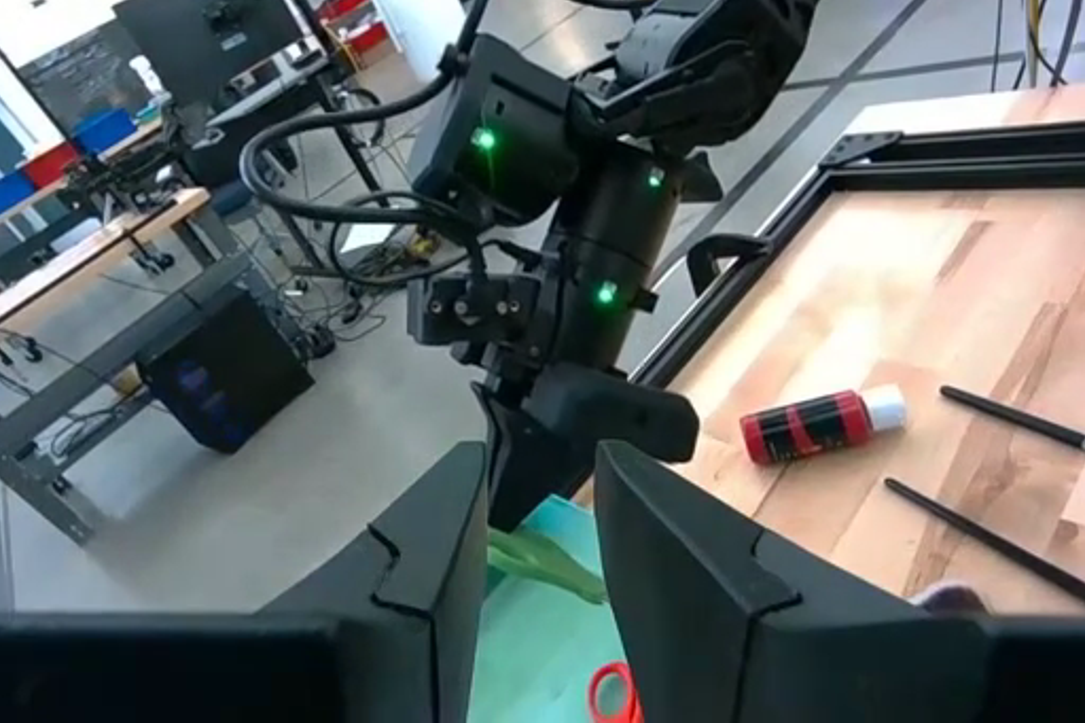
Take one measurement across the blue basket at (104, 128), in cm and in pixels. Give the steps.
Real span ≈ 31.2 cm
Edges: (78, 145), (127, 115)
Apparent span = sqrt((127 - 78)^2 + (145 - 115)^2) = 57 px
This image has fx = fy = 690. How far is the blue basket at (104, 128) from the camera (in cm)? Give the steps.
Distance = focal length * real span / apparent span = 690 * 31.2 / 57 = 377.7 cm
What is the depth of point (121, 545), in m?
2.556
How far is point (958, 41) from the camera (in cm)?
269.3
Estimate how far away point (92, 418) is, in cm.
294.6
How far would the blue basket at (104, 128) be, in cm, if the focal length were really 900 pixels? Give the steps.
Distance = focal length * real span / apparent span = 900 * 31.2 / 57 = 492.6 cm
